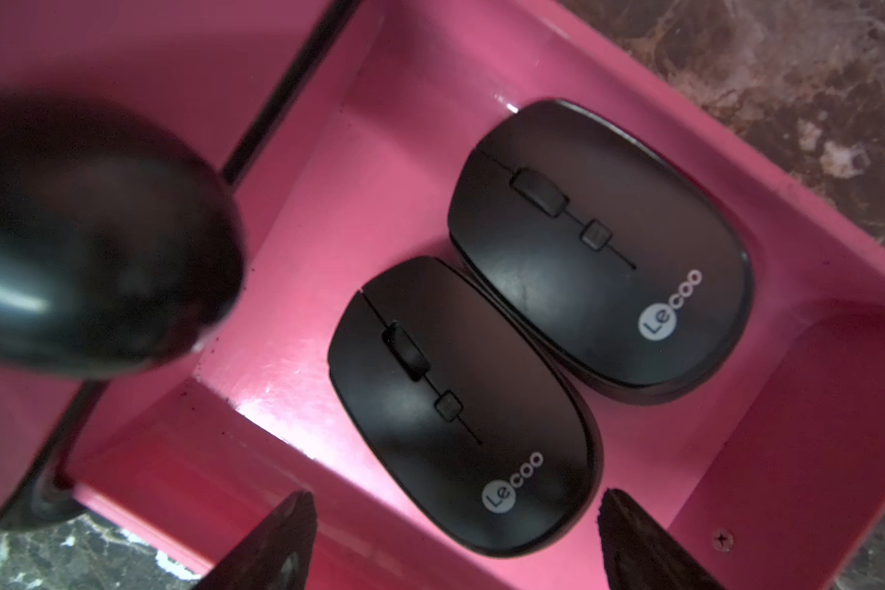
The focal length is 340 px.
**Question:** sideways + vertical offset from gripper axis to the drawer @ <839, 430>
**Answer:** right 11.1 cm, then up 1.5 cm

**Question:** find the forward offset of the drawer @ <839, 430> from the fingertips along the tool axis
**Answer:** 1.2 cm

